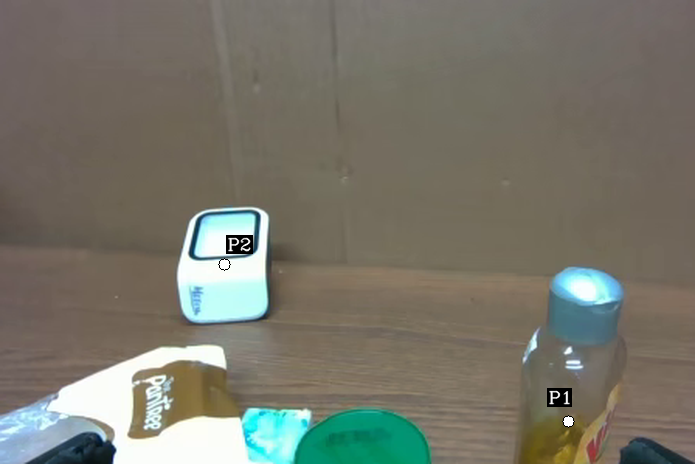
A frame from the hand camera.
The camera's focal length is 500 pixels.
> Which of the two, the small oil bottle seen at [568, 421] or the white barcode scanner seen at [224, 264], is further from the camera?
The white barcode scanner.
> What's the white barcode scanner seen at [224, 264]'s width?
~0.091 meters.
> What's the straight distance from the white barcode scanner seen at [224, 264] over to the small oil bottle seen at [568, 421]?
~0.380 meters.
